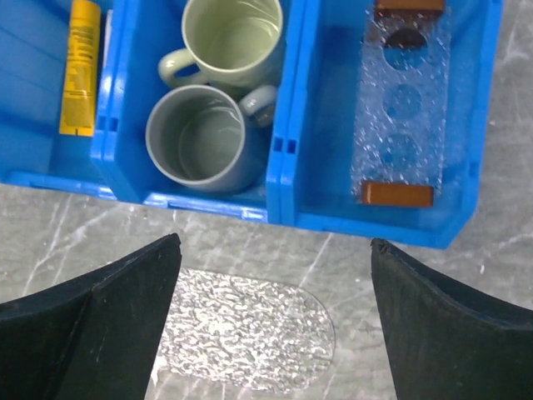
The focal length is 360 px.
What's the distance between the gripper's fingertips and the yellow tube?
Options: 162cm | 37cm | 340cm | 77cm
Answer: 37cm
